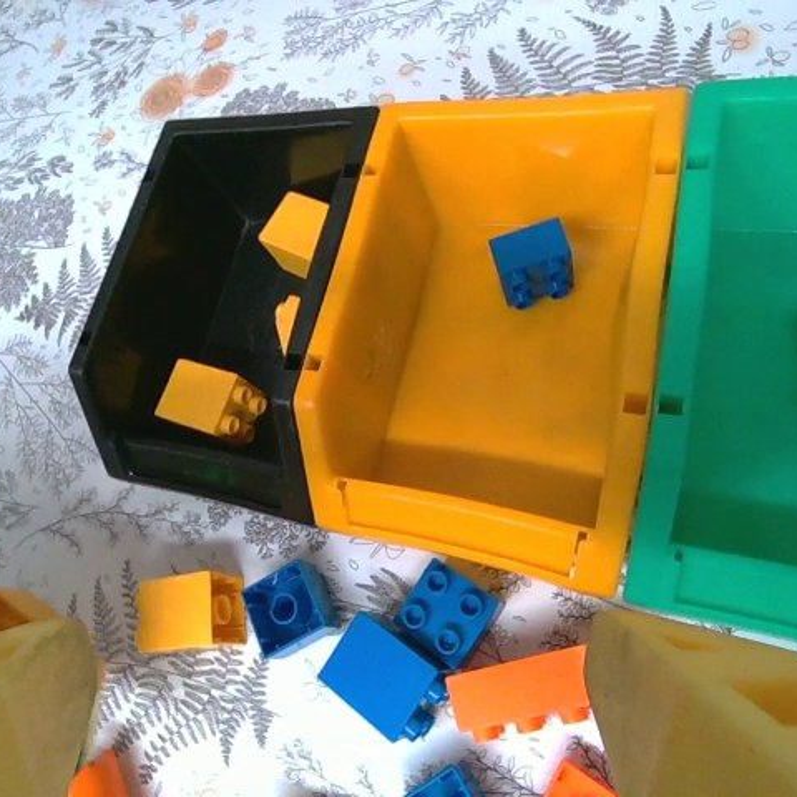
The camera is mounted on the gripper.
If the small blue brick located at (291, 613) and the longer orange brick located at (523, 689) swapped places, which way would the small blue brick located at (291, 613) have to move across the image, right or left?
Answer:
Right
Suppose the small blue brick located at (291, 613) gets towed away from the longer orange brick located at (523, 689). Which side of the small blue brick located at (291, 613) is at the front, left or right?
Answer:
Left
